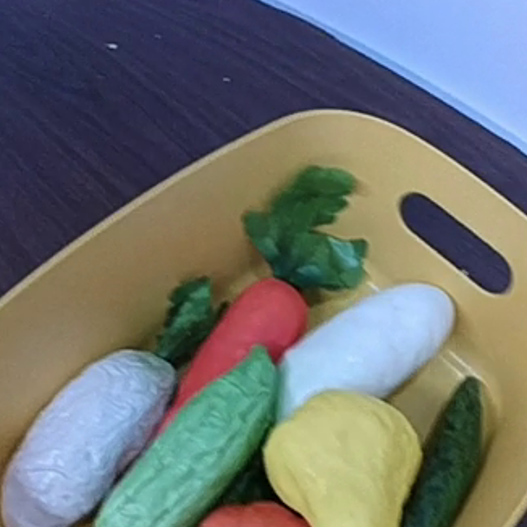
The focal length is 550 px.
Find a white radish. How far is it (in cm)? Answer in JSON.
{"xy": [382, 340], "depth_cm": 28.6}
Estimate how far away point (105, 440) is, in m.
0.251
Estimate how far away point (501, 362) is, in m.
0.324
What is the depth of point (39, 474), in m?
0.237
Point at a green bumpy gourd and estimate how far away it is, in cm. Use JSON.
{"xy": [170, 487], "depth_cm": 22.8}
